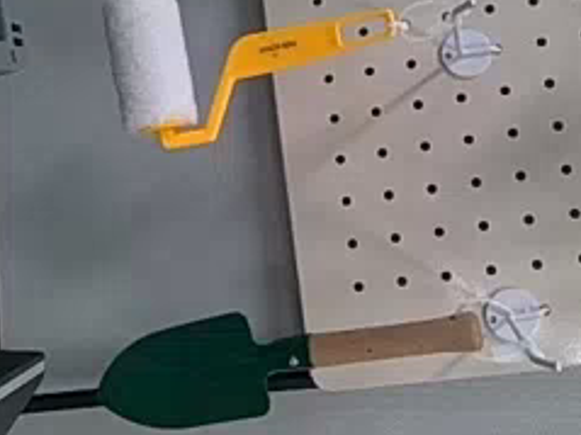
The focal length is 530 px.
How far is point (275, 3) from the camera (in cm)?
38.1
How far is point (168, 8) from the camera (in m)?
0.290
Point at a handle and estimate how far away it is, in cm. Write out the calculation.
Pixel: (453, 334)
Edges: (309, 349), (479, 331)
Size in pixels = √((479 - 309)² + (349 - 331)²) = 171 px
True size ≈ 8.8 cm
Distance from the camera = focal length · true size / size in pixels = 530 · 8.8 / 171 = 27.3 cm
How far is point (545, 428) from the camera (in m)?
0.352
